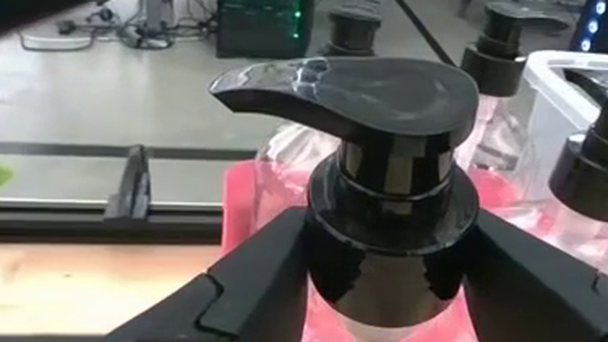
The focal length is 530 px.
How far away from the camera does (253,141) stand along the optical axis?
206.5cm

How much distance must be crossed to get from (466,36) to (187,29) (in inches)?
69.70

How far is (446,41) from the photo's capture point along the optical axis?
3.225 metres

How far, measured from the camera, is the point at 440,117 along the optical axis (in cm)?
7.5

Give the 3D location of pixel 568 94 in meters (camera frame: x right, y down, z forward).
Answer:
(0.145, -0.042, 0.277)

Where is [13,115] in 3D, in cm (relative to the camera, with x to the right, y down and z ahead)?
(-112.1, -21.7, 209.8)

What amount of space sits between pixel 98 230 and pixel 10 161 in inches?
68.26

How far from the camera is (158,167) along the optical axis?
73.95 inches

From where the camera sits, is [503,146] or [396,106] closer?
[396,106]

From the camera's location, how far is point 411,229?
0.084 meters

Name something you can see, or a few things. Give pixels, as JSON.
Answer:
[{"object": "clear pump bottle", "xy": [375, 196]}]

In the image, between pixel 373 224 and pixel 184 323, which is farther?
pixel 373 224

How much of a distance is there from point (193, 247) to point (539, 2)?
372.5cm

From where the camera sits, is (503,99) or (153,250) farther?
(153,250)

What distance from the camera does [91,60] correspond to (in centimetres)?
254.8

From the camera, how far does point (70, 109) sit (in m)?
2.166

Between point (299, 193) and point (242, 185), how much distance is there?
0.072 meters

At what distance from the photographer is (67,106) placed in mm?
2188
